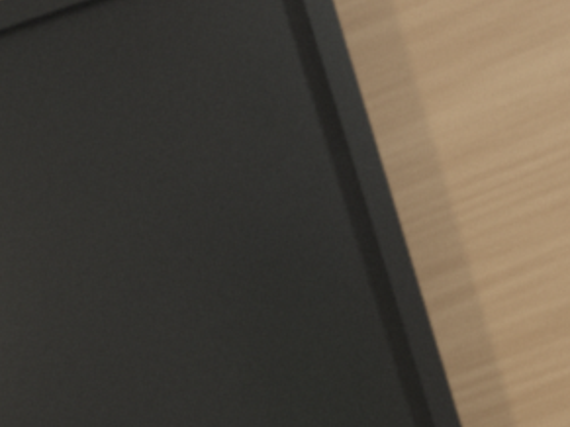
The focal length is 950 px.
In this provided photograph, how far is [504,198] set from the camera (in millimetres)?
243

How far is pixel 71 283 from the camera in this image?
0.801ft

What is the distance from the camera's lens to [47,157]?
0.24m

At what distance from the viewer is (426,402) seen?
9.69 inches

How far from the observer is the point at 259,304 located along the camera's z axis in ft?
0.80

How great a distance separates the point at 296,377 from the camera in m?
0.25

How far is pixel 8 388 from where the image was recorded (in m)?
0.25

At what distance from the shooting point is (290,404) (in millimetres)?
247

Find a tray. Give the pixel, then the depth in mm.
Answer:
(79, 371), 247 mm
